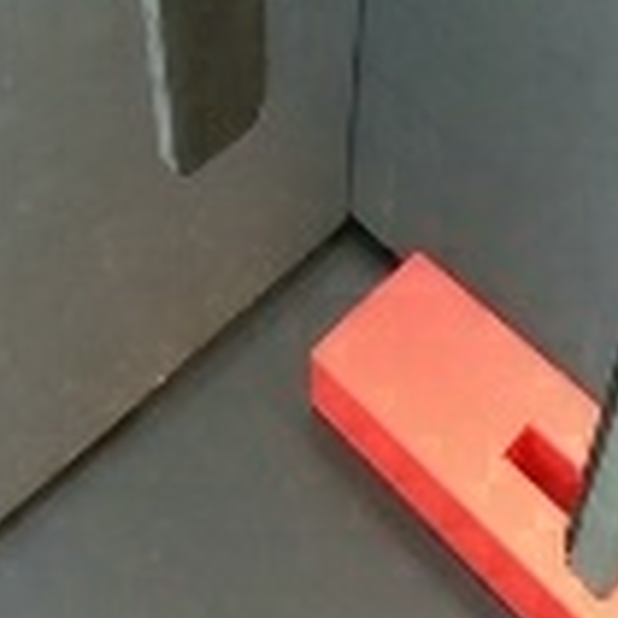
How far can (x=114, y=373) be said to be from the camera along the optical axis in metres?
0.357

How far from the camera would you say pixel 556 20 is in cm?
37.6

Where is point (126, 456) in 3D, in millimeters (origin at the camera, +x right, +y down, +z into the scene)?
(-70, 43, 356)

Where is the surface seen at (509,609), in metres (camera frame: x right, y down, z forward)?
(0.071, 0.080, 0.318)

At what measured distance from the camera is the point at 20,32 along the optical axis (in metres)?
0.345

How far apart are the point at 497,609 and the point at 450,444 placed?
0.155 ft

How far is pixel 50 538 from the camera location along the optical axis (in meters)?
0.336

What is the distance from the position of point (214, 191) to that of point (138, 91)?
41 mm

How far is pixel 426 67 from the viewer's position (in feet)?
1.325

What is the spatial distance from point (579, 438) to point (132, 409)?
17.2 cm

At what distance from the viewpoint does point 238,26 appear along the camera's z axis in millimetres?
173

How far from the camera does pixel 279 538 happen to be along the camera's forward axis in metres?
0.336

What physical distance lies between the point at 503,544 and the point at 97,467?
0.155 metres

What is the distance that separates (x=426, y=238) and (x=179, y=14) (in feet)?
0.798

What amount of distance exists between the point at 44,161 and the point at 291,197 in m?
0.104

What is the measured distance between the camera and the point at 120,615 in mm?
318

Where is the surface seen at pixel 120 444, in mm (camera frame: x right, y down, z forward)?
(-73, 40, 360)

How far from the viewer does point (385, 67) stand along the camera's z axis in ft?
1.359
